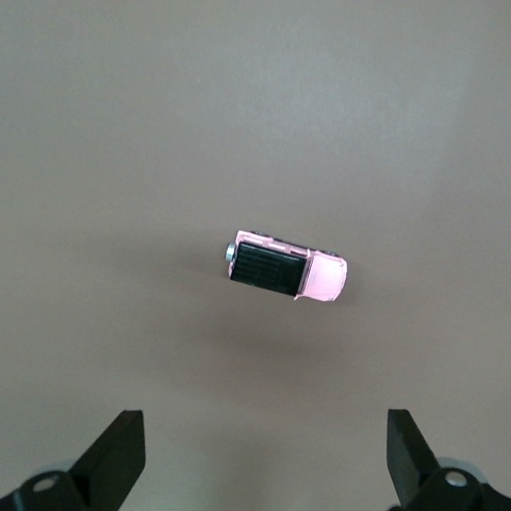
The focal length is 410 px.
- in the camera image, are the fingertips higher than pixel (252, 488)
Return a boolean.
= True
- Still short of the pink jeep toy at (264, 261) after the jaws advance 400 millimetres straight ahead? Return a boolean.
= False
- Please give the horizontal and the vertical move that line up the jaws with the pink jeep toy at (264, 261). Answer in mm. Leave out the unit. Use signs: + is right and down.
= (-19, -38)
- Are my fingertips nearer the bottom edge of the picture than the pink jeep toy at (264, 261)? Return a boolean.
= True
